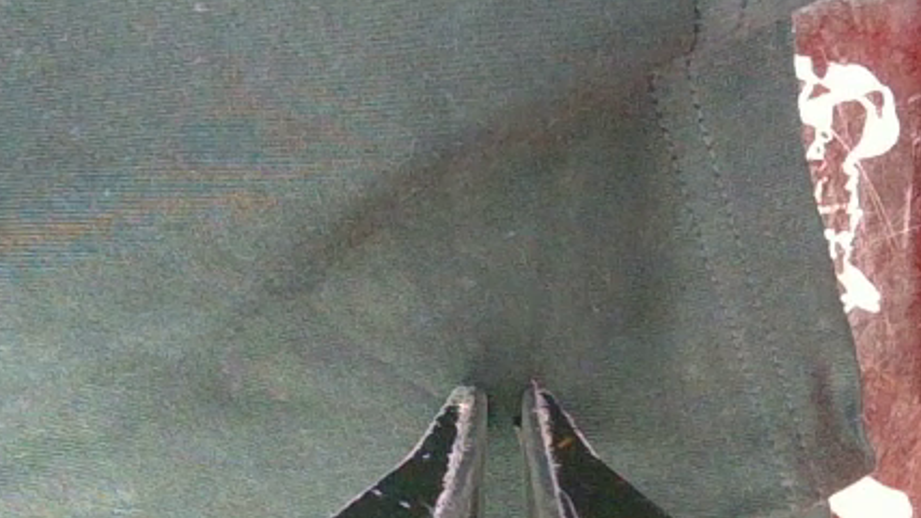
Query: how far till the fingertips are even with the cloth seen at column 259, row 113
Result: 0.9 inches
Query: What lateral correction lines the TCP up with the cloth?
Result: 1.4 inches to the left
